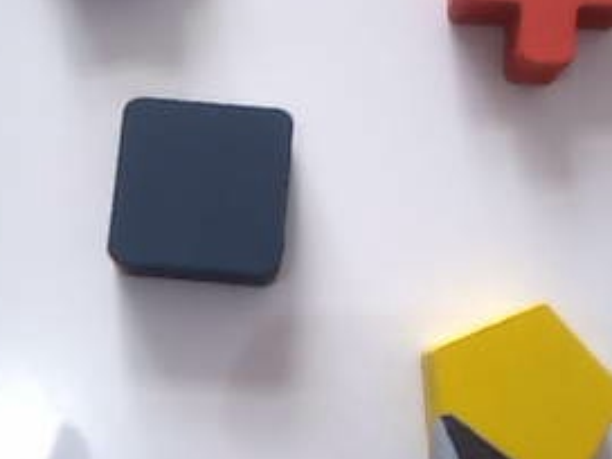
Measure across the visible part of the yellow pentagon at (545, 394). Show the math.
True size ≈ 3.2 cm
Opposite edges: (446, 342), (609, 429)
Size in the image = √((609 − 446)² + (429 − 342)²) = 185 px
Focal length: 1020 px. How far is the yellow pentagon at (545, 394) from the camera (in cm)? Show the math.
Depth = focal length × true size / size in the image = 1020 × 3.2 / 185 = 17.6 cm
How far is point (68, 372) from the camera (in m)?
0.20
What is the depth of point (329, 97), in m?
0.20
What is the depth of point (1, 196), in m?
0.20
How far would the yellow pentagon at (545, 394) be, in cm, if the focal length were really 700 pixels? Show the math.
Depth = focal length × true size / size in the image = 700 × 3.2 / 185 = 12.1 cm
